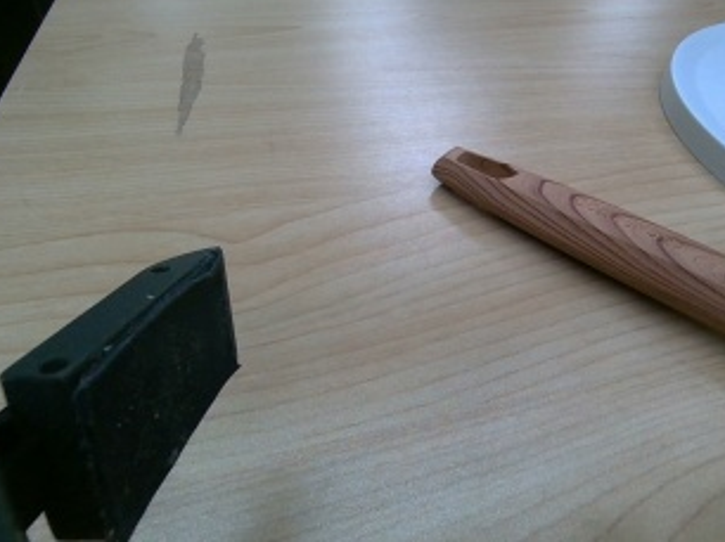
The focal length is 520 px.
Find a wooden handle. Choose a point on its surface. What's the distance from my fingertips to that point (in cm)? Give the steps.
Where the fingertips would meet: pixel (479, 267), depth ~ 11.2 cm
Wooden handle: pixel (700, 282), depth ~ 14.0 cm
Ahead = object depth - fingertip depth = 14.0 - 11.2 = 2.8 cm
Right of the fingertips ~ 6.3 cm
Down from the fingertips ~ 0.5 cm
Distance = sqrt(ahead**2 + right**2 + down**2) = sqrt(2.8**2 + 6.3**2 + 0.5**2) = 6.9 cm
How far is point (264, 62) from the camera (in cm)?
24.4
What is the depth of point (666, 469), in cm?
12.0
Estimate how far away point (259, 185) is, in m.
0.181
